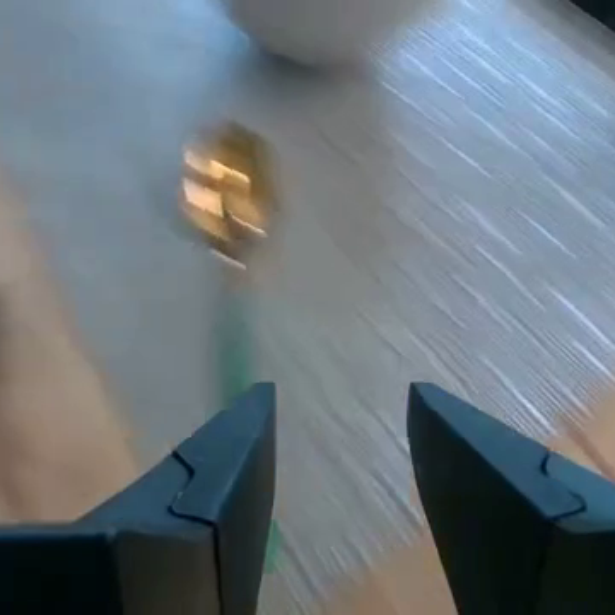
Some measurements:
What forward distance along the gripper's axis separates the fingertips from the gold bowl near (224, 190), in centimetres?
15.4

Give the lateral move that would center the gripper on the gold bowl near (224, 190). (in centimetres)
left 4.3

